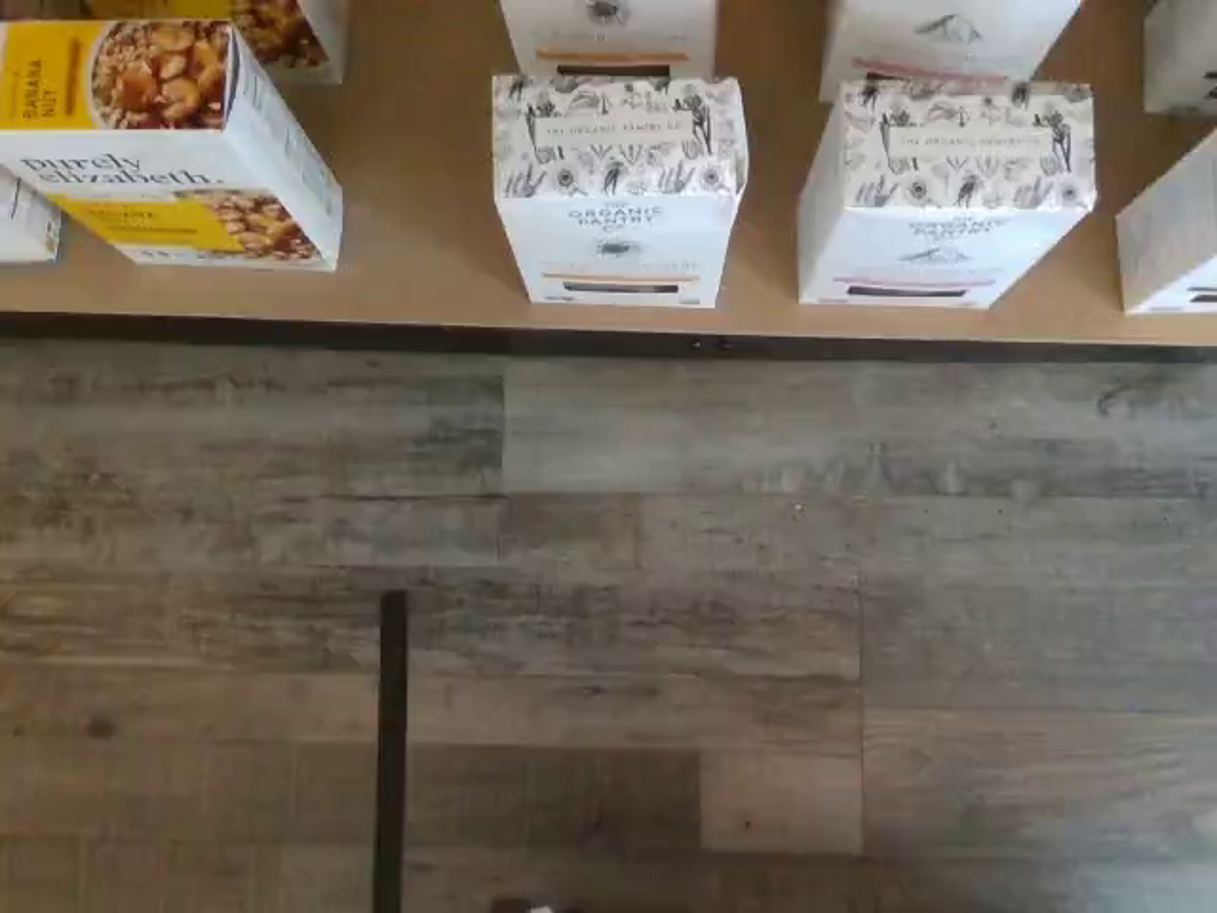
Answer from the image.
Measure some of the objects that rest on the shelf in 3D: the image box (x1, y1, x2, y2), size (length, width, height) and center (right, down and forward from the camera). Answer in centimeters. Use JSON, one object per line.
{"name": "white patterned box", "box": [799, 80, 1097, 308], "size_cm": [12.4, 6.7, 18.7], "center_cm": [17.4, -13.4, 64.9]}
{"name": "white patterned box", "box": [493, 76, 749, 308], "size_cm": [12.2, 6.6, 19.1], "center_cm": [0.8, -13.8, 65.3]}

